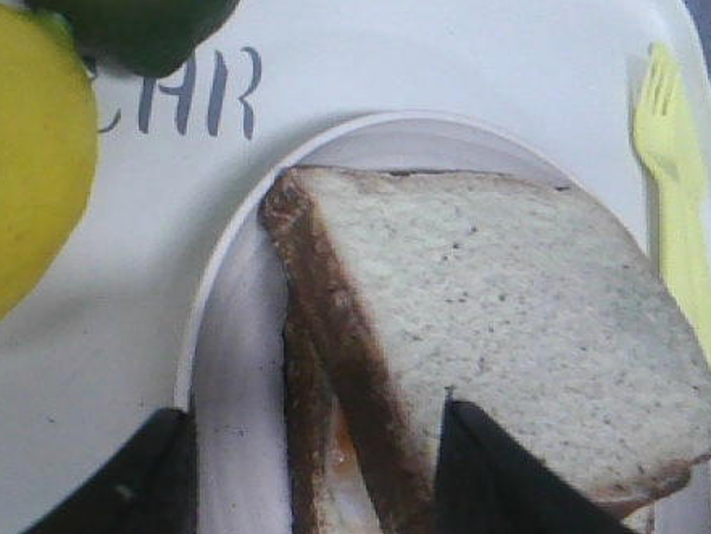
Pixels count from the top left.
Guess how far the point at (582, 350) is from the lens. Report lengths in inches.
It's about 9.3 in away.
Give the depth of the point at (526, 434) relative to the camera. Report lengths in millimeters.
It's 205 mm away.
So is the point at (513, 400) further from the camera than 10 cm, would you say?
yes
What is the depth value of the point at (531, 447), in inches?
About 8.0 in.
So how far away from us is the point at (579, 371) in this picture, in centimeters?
23.0 cm.
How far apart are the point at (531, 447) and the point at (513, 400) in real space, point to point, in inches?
0.5 in
